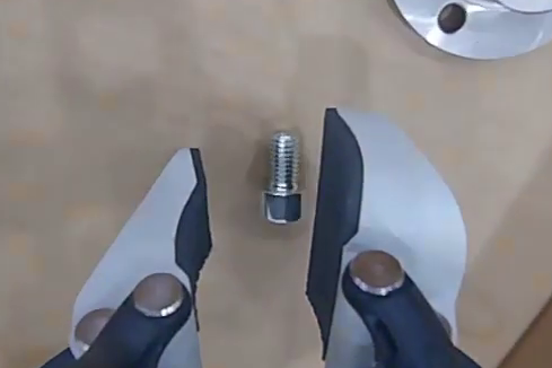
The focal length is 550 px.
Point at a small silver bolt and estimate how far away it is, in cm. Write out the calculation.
Location: (281, 190)
Endpoints: (282, 131), (282, 224)
Apparent size = 224 - 131 = 93 px
Physical size ≈ 2.4 cm
Depth = focal length * physical size / apparent size = 550 * 2.4 / 93 = 14.2 cm
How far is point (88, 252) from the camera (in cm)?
14.7
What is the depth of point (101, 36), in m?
0.125
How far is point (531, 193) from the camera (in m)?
0.149
